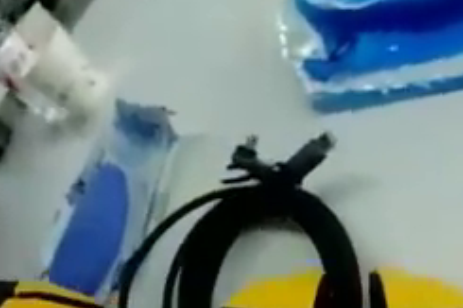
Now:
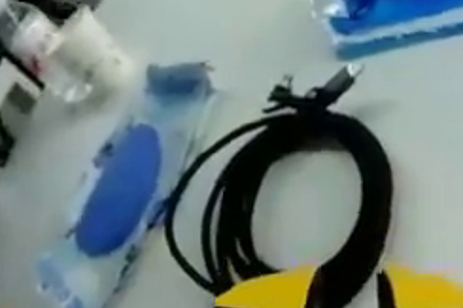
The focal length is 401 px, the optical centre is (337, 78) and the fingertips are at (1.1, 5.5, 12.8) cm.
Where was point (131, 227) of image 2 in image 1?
[98, 283]
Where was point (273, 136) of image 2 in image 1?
[232, 211]
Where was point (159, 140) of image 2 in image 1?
[126, 184]
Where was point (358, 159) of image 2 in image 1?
[319, 248]
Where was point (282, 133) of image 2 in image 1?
[242, 208]
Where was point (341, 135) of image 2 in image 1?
[303, 219]
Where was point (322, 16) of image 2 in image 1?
[294, 57]
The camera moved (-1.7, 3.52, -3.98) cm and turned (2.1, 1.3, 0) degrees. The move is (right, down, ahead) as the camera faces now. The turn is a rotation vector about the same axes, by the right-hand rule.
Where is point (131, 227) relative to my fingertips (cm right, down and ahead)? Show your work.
In image 1: (98, 283)
Lens distortion: too large to triangulate
Estimated depth ~ 22.2 cm
Right of the camera ~ -13.4 cm
Down from the camera ~ 9.6 cm
From the fingertips = (right, down, depth) - fingertips = (-13.4, 9.6, 22.2) - (1.1, 5.5, 12.8) = (-14.5, 4.1, 9.4) cm
Is that point where the fingertips would close? no
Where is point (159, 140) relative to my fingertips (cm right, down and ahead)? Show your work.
In image 1: (126, 184)
Lens distortion: too large to triangulate
Estimated depth ~ 26.1 cm
Right of the camera ~ -12.6 cm
Down from the camera ~ 4.4 cm
From the fingertips = (right, down, depth) - fingertips = (-12.6, 4.4, 26.1) - (1.1, 5.5, 12.8) = (-13.7, -1.1, 13.3) cm
Is that point where the fingertips would close? no
